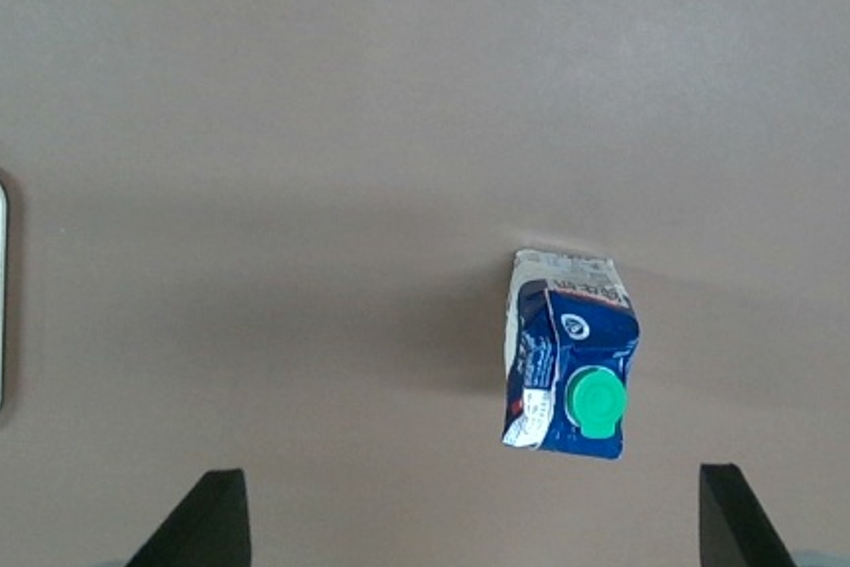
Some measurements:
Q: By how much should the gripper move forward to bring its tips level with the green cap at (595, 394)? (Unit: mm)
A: 231
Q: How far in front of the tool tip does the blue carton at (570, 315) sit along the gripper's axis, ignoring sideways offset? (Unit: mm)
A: 259
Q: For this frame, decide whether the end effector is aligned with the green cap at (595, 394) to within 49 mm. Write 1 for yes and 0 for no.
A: 0
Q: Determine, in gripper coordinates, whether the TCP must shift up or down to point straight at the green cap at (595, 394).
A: down
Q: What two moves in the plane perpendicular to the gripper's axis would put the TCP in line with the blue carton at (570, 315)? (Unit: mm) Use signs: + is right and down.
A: [+39, +34]
